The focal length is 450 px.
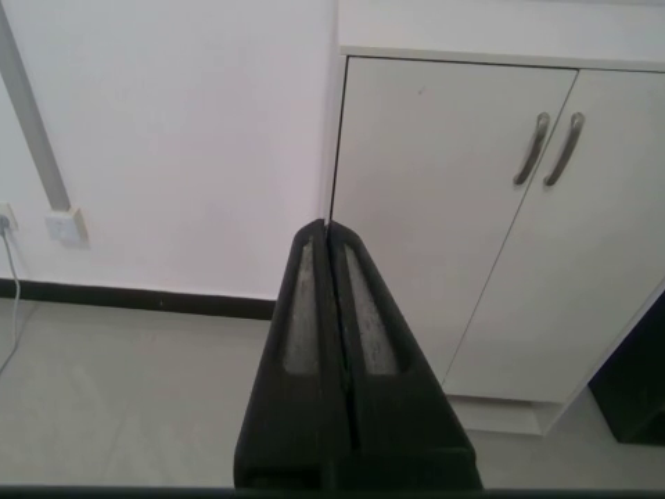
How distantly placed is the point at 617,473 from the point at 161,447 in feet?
3.038

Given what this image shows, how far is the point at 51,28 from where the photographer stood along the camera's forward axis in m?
0.702

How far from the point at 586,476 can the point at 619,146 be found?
0.722 m

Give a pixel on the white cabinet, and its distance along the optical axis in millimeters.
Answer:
(493,246), 647 millimeters

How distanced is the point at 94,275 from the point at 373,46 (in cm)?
90.4

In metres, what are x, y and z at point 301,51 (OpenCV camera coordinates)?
(-0.052, -0.322, 0.736)

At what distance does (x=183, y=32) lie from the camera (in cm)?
71.3

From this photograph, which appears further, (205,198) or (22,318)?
(22,318)

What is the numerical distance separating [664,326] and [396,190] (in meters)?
0.637

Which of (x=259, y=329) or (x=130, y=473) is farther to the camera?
(x=259, y=329)

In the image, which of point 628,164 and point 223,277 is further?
point 223,277

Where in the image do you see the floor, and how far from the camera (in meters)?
[125,402], 0.937 meters

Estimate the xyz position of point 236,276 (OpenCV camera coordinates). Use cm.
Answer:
(-23.1, 6.5, 106.1)

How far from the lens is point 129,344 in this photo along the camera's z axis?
1043 mm

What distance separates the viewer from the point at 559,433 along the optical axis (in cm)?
100.7

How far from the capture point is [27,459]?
0.826m

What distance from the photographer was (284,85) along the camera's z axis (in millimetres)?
770

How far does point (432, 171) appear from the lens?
564 mm

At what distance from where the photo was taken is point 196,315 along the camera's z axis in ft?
3.707
